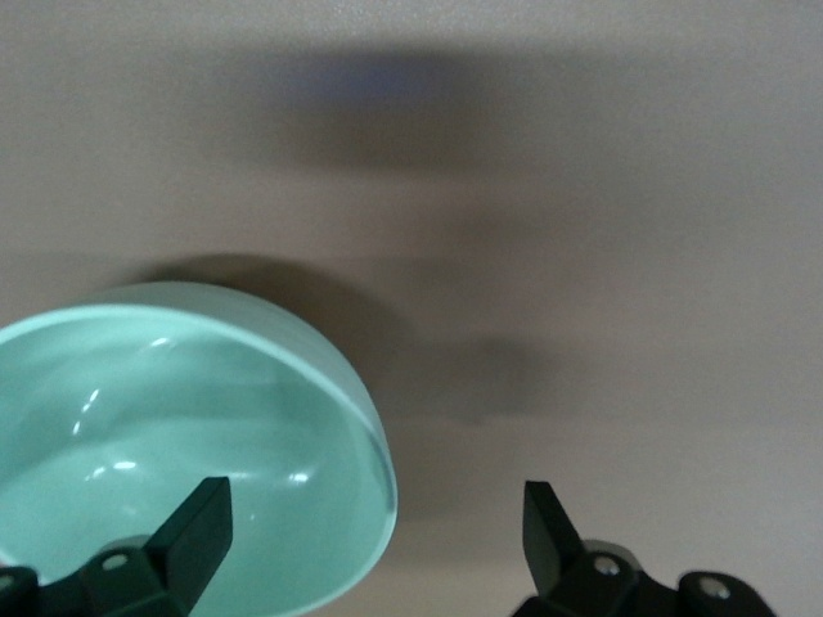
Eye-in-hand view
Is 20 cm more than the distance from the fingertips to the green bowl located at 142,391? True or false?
true
